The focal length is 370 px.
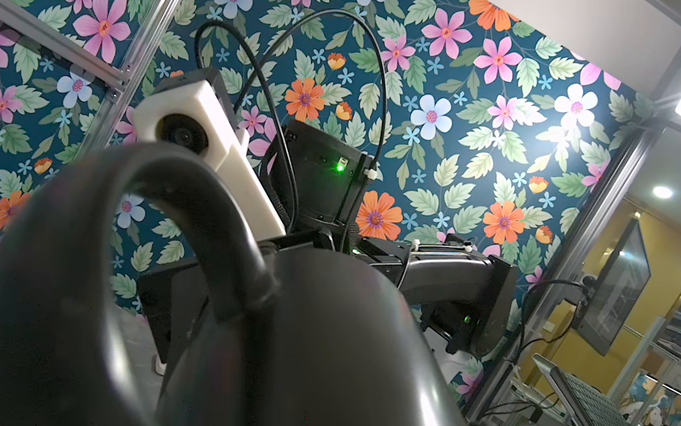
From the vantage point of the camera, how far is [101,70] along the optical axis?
0.711m

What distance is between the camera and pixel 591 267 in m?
0.828

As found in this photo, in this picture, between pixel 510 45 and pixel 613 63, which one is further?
pixel 613 63

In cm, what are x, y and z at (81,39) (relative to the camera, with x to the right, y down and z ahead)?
(-47.7, -29.7, 66.4)

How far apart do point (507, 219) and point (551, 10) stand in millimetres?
470

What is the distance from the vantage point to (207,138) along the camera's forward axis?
0.161 m

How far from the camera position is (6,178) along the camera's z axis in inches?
25.81

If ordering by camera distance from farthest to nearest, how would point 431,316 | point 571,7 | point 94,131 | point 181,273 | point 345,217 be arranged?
point 571,7 → point 94,131 → point 431,316 → point 345,217 → point 181,273

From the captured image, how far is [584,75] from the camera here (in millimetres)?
839

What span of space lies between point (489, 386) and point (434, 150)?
0.497 meters

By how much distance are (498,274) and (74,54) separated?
2.492 feet

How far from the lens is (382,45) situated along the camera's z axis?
83.5 cm

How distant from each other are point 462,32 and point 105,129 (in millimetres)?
805

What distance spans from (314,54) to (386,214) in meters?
0.365

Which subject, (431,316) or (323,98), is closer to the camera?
(431,316)

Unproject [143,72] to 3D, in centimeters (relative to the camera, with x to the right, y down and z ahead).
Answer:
(-44.5, -29.2, 81.9)

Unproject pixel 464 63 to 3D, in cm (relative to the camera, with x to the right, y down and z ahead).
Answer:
(26.1, -29.8, 83.8)

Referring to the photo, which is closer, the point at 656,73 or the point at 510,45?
the point at 510,45

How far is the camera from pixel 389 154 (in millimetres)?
837

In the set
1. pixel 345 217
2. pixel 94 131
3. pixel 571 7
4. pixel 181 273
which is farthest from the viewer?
pixel 571 7

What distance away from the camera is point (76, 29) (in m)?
0.648

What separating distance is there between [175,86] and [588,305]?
76.7cm

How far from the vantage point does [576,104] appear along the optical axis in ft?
2.755
